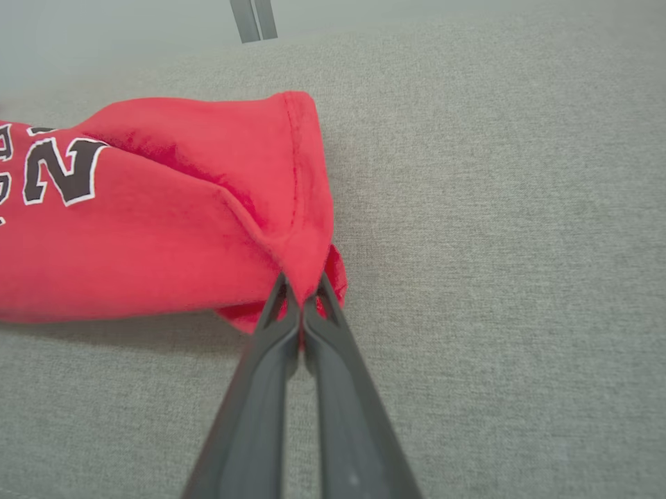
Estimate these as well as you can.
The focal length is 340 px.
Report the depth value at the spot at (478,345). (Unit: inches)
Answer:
6.2 in.
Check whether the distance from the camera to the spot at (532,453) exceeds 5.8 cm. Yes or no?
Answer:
Yes.
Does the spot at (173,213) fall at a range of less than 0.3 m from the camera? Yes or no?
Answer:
Yes.
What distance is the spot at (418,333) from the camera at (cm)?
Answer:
16.3 cm.
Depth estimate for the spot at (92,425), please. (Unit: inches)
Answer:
6.1 in.
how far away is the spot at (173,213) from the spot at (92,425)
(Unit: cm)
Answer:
11.5 cm.
